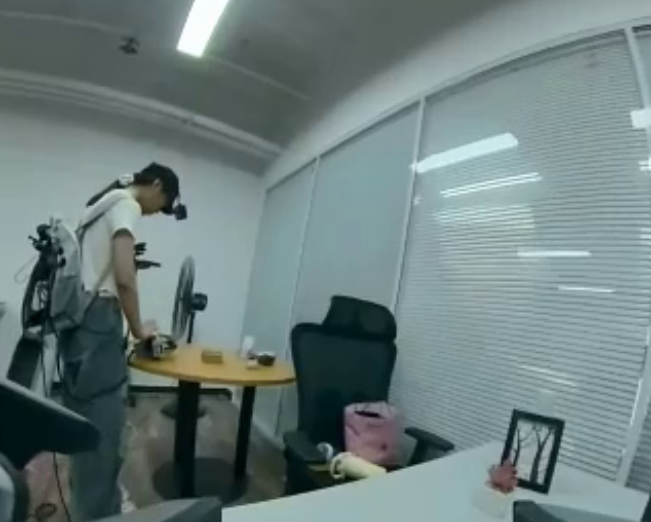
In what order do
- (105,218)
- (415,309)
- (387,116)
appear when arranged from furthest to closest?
(387,116), (415,309), (105,218)

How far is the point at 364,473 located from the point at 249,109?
365.3 cm

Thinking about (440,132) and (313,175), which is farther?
(313,175)

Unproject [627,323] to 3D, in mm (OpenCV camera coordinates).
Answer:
(893, 124, 678)

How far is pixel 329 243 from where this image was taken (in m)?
2.154

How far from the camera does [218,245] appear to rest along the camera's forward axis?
10.684ft

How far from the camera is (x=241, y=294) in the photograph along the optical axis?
3.259 m

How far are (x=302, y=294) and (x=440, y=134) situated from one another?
4.500ft

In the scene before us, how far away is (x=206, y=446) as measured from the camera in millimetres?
1885

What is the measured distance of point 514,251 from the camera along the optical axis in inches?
42.14

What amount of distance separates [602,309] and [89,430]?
117.6 centimetres

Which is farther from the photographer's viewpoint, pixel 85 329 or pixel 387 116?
pixel 387 116

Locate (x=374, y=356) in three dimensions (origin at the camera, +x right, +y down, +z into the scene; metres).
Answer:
(0.214, 0.411, 1.299)

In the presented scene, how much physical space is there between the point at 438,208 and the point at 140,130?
123.21 inches

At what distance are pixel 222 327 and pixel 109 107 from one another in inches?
93.43

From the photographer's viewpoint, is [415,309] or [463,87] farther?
[463,87]

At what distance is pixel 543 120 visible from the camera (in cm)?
111.1

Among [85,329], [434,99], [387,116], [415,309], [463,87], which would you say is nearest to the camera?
[85,329]

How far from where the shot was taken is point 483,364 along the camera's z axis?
1.029m

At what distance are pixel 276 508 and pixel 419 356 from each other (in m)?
1.085

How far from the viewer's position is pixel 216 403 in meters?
2.922

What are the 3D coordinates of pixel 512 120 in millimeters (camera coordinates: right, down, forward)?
(780, -655, 1237)

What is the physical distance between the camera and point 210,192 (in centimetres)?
331.7
